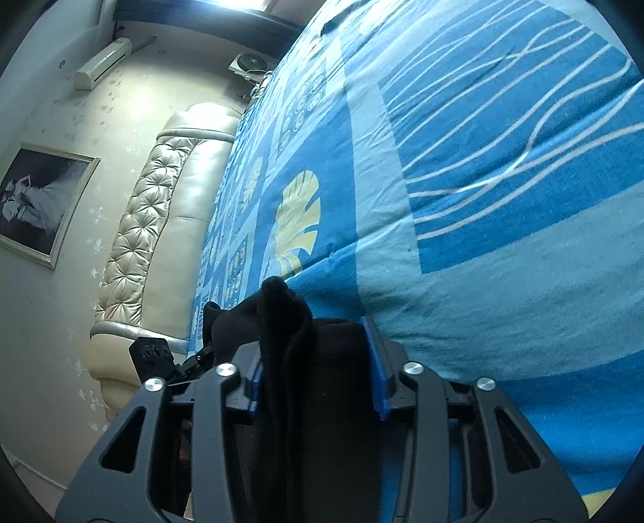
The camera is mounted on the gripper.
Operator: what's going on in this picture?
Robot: a gripper is holding some black fabric next to a bed with blue patterned bedding, with a cream tufted headboard and a framed picture on the wall behind it.
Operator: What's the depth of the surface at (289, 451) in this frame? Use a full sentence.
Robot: The camera sees the surface at (289, 451) at a depth of 74 millimeters.
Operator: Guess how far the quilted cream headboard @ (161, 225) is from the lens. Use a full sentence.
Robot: Relative to the camera, the quilted cream headboard @ (161, 225) sits at a depth of 1118 millimeters.
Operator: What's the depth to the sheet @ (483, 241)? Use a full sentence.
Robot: The distance from the camera to the sheet @ (483, 241) comes out to 77 millimeters.
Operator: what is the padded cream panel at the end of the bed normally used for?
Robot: leaning back against in bed
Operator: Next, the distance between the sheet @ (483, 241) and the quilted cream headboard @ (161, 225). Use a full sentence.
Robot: Measured in 3D, the distance from the sheet @ (483, 241) to the quilted cream headboard @ (161, 225) is 1399 millimeters.
